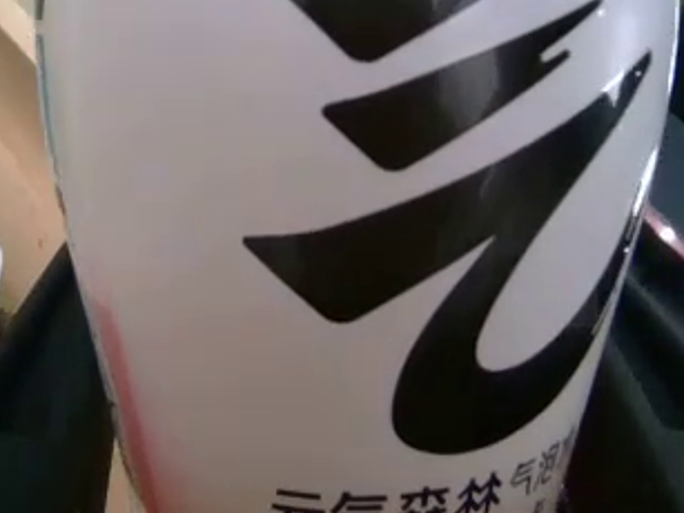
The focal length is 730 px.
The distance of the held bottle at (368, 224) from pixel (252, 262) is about 1.0 centimeters.
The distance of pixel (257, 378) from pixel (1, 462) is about 2.9 centimeters.
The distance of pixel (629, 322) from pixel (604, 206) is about 3.6 centimeters.
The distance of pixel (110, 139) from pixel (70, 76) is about 0.7 centimeters.
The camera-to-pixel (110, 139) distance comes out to 5.9 centimeters.
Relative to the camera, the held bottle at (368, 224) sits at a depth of 6.0 centimeters.
